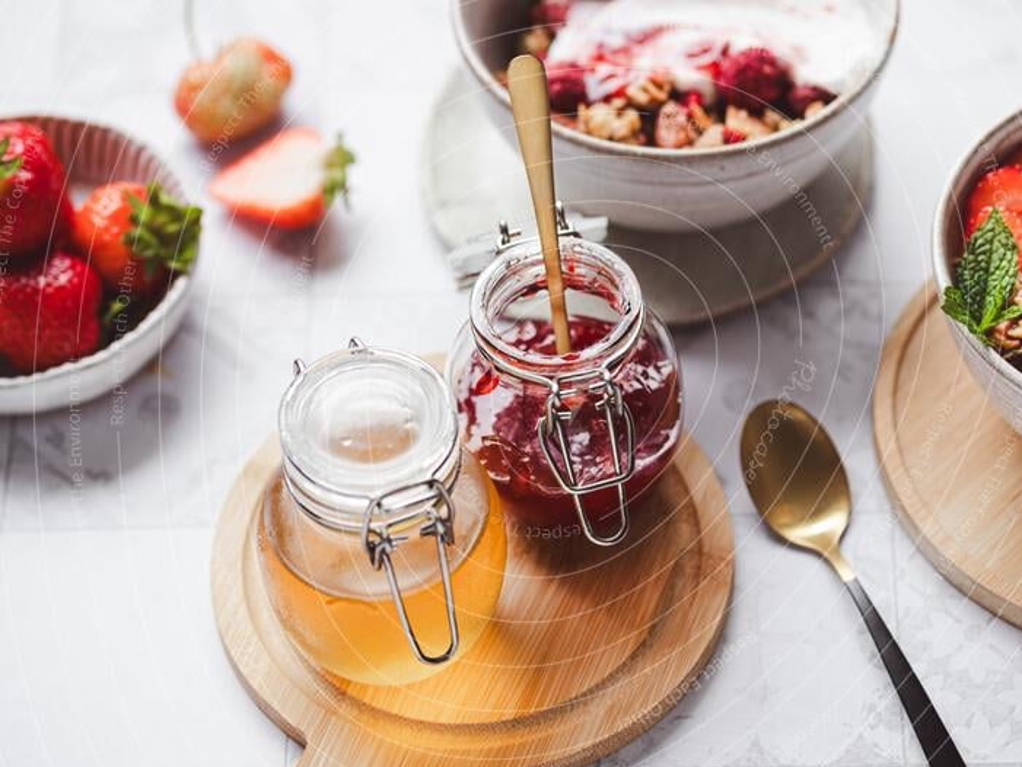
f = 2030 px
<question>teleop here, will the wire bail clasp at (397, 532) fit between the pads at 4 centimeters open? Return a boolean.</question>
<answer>True</answer>
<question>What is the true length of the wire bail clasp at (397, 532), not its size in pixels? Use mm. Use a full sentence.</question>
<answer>From one end to the other, the wire bail clasp at (397, 532) is roughly 48 millimeters.</answer>
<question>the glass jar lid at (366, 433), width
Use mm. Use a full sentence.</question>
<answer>The real width of the glass jar lid at (366, 433) is roughly 49 millimeters.</answer>
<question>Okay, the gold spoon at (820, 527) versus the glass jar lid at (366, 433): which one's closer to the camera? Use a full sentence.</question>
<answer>The nearer to the camera, of the gold spoon at (820, 527) and the glass jar lid at (366, 433), is the glass jar lid.</answer>
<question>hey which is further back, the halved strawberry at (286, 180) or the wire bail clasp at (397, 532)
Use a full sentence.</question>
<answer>Given the halved strawberry at (286, 180) and the wire bail clasp at (397, 532), the farther one from the lens is the halved strawberry.</answer>
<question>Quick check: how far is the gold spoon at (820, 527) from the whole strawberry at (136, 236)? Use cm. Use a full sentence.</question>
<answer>Measured point to point, the gold spoon at (820, 527) and the whole strawberry at (136, 236) are 23.5 centimeters apart.</answer>
